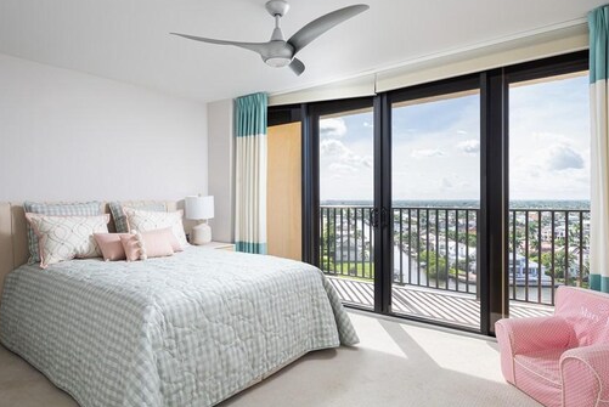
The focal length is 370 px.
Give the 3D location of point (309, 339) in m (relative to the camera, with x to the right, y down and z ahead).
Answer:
(0.03, 1.00, 2.68)

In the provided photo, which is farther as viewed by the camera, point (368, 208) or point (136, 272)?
point (368, 208)

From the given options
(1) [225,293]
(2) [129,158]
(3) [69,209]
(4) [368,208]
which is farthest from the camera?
(4) [368,208]

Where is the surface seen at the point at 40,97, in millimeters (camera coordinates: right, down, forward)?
(-2341, -935, 3213)

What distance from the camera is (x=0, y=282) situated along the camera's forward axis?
9.38ft

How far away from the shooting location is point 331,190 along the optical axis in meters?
4.71

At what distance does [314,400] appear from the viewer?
2115mm

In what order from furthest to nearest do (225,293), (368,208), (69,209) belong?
(368,208) → (69,209) → (225,293)

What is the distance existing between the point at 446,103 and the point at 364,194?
1.30 metres

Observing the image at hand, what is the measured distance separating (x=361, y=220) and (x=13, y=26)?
3989mm

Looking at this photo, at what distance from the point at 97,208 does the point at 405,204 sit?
11.2ft

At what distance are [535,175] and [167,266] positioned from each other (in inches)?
137

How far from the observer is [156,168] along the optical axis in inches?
164

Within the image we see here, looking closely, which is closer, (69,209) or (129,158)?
(69,209)

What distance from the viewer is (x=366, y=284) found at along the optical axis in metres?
5.02

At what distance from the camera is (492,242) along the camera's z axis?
10.6ft

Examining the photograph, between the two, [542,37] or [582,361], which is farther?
[542,37]

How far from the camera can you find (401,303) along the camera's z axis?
4.27m

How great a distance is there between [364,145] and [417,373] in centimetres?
280

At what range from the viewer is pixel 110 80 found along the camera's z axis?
3.73 meters

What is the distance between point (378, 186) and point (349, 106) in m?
0.93

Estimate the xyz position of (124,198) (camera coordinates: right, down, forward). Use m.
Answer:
(-1.91, -0.05, 3.84)

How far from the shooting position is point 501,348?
2.44 metres
